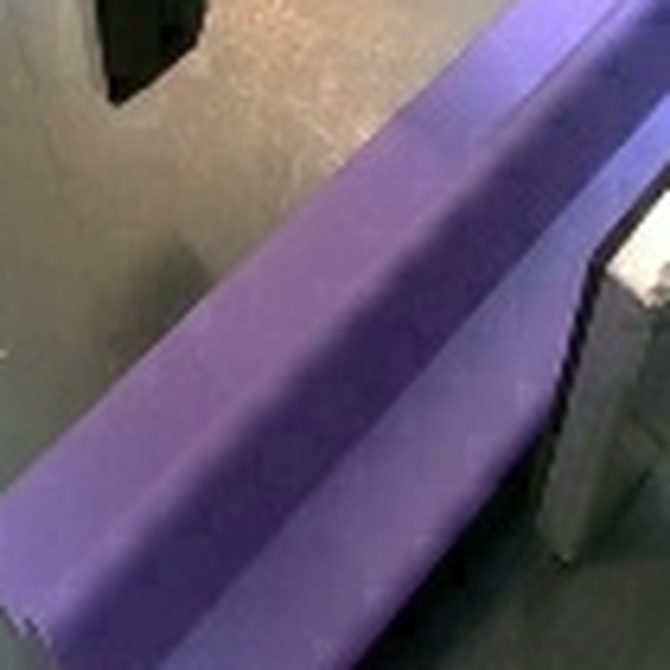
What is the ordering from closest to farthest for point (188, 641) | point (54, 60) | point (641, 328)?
point (641, 328), point (188, 641), point (54, 60)

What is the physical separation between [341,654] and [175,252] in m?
0.07

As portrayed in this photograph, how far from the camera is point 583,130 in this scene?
166 millimetres

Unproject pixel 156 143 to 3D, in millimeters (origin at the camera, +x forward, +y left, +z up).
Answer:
(190, 34, 27)

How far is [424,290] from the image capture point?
0.15 meters

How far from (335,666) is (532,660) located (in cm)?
2.6

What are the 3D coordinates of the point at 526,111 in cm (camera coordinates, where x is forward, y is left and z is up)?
(15.8, -3.0, 2.6)

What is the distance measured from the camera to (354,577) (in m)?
0.14

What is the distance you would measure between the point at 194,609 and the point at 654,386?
6.3cm

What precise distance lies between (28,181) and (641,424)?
4.60 inches

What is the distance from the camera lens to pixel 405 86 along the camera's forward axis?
0.20 meters

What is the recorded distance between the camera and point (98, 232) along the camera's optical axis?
7.08 inches

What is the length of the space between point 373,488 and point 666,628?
4.7cm

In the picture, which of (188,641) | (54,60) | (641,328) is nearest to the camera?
(641,328)

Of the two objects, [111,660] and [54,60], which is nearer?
[111,660]

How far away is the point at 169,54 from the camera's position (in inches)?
7.11

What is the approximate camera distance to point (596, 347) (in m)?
0.12

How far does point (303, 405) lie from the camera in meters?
0.14

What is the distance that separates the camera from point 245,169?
0.618 feet

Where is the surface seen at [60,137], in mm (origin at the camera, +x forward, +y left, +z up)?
(190, 52, 28)

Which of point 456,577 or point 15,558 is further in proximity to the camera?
point 456,577

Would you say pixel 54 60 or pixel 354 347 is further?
pixel 54 60

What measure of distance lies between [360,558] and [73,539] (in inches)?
1.53
